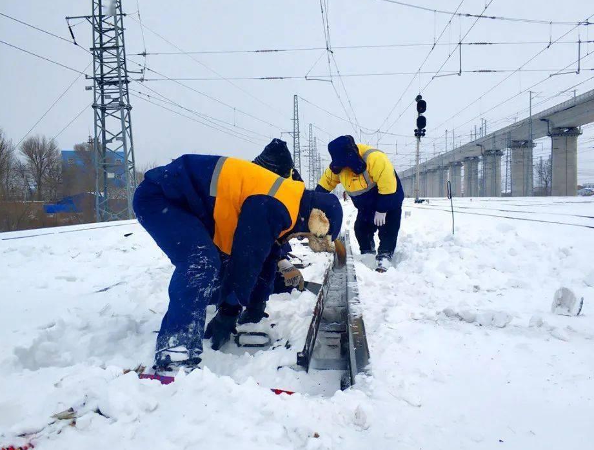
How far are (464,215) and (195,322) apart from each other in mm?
9156

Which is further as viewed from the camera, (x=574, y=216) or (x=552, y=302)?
(x=574, y=216)

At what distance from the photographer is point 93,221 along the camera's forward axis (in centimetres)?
2996

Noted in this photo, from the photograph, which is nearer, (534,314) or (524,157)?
(534,314)

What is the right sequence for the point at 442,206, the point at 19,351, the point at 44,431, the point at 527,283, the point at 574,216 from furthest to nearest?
the point at 442,206
the point at 574,216
the point at 527,283
the point at 19,351
the point at 44,431

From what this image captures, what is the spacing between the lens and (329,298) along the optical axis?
3.62 meters

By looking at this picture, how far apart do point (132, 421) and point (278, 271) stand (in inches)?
74.2

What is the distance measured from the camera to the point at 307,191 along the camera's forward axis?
8.20ft

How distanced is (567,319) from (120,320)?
3025 mm

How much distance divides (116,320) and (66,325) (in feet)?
1.05

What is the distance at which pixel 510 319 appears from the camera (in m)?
2.49

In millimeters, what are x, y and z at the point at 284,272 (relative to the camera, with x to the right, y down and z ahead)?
(-103, 372, 2978)

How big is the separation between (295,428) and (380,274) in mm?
3184

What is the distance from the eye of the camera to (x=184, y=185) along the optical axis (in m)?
2.32

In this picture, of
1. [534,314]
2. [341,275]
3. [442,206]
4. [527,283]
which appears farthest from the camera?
[442,206]

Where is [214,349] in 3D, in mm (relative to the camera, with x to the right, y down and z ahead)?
(-538, 810, 2451)

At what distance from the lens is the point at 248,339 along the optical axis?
2.63 meters

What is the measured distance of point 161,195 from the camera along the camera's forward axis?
2.39m

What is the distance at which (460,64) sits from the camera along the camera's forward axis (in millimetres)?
16262

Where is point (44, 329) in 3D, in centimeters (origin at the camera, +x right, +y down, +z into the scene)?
(-170, 70, 250)

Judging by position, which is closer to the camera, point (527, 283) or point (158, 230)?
point (158, 230)

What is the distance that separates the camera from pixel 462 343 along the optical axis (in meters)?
2.29

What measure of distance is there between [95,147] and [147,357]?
17742mm
